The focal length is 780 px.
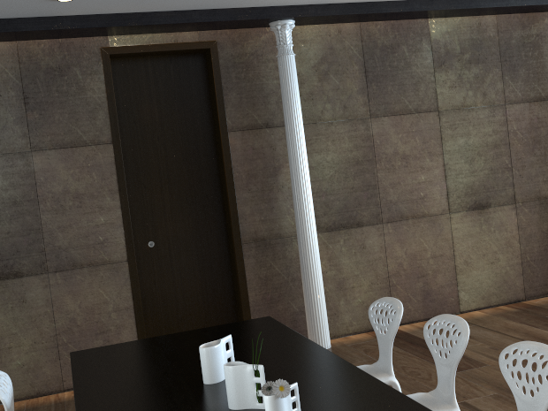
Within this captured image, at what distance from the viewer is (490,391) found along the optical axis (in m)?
5.14

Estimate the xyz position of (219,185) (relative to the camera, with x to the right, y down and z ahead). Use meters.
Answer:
(-0.49, -0.19, 7.20)

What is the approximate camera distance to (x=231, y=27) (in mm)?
6849

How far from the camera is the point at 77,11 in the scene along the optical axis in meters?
6.09

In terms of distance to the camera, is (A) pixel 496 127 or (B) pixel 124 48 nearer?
(B) pixel 124 48

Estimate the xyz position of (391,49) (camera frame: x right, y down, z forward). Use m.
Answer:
(1.12, -1.49, 7.37)

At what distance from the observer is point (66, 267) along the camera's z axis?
6.64 metres

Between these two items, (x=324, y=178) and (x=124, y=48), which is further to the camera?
(x=324, y=178)

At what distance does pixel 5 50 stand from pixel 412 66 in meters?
3.60

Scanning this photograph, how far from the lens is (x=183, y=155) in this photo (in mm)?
7108

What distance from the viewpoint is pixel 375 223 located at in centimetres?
736

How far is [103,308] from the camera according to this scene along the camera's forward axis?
672 centimetres

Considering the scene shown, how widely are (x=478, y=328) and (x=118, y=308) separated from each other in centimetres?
316

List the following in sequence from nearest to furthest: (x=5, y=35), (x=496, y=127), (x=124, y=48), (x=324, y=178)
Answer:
1. (x=5, y=35)
2. (x=124, y=48)
3. (x=324, y=178)
4. (x=496, y=127)

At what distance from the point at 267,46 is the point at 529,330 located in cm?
340

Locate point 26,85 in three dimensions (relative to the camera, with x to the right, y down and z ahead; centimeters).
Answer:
(-200, -98, 653)

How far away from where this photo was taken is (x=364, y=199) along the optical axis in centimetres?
733

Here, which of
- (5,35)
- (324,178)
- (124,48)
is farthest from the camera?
(324,178)

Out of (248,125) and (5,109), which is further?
(248,125)

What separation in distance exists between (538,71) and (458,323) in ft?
16.1

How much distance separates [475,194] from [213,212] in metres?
2.59

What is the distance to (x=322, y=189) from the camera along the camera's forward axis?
7.21m

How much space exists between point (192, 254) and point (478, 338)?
2.63m
